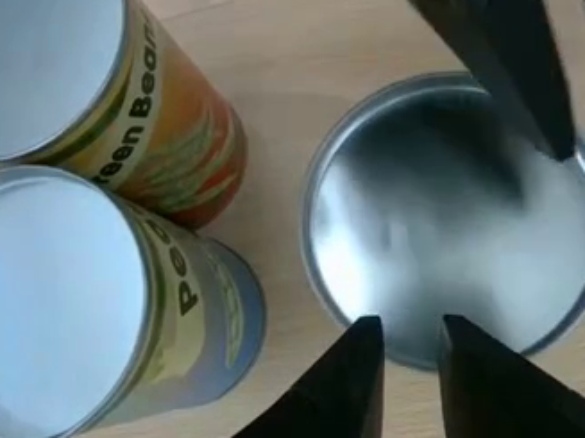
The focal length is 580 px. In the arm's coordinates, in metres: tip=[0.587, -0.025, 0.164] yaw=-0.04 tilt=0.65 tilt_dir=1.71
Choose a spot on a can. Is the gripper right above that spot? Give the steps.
Can: at (40, 72)
Going straight down, the gripper lands at: (412, 348)
Gap right in the image: about -0.093 m
Gap up in the image: about 0.071 m
Image right, in the arm's axes = (cos(yaw), sin(yaw)) = (cos(-0.04), sin(-0.04)) = (0.999, -0.040)
Image up, in the arm's axes = (-sin(yaw), cos(yaw)) = (0.040, 0.999)
Move = gap right * image right + gap up * image up = -0.093 * (0.999, -0.040) + 0.071 * (0.040, 0.999) = (-0.090, 0.075) m
Target = tip + move = (0.587, -0.025) + (-0.090, 0.075) = (0.497, 0.050) m
Length of the move = sqrt((-0.090)^2 + 0.075^2) = 0.117 m
Lined up (within 0.02 m)? 0.117 >= 0.02, so no
